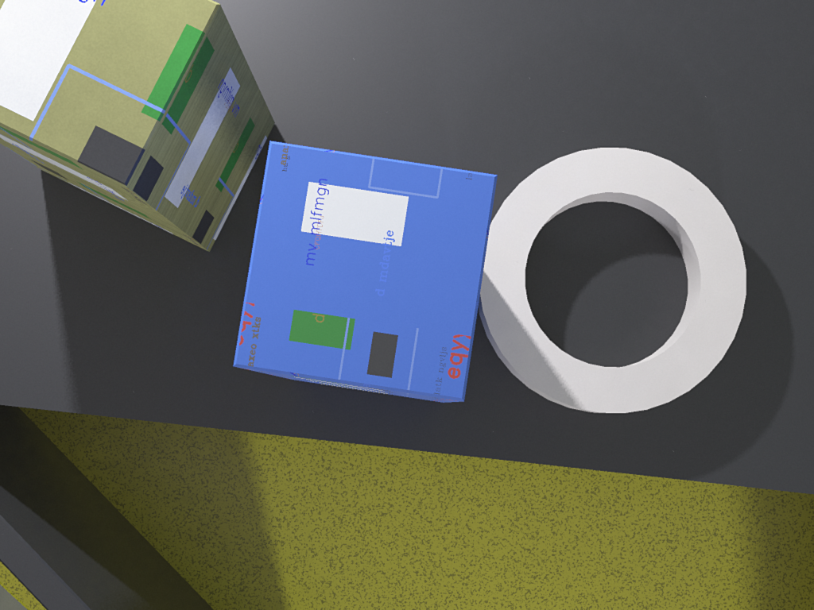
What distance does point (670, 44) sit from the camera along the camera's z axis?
1.858 feet

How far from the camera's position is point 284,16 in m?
0.57

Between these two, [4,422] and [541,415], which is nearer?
[541,415]

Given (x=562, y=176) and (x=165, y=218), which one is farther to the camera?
(x=562, y=176)

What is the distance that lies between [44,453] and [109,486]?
1.95 inches

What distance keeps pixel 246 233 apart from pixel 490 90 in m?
0.13

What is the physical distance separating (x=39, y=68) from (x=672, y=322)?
0.979 ft

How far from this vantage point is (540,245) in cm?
55.9

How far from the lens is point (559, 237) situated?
559 millimetres

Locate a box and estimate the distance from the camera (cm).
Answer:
[366, 272], 36.1 cm

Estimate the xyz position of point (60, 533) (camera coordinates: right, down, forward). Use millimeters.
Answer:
(-168, 111, 599)

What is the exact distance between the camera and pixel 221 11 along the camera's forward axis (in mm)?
401

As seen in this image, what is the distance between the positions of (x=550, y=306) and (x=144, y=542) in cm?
29.8

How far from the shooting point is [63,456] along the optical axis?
71.9cm

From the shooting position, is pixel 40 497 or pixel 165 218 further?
pixel 40 497

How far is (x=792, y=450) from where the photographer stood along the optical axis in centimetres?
55.2

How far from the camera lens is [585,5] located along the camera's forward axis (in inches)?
22.36

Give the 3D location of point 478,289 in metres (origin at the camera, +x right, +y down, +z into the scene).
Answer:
(0.021, -0.005, 0.361)
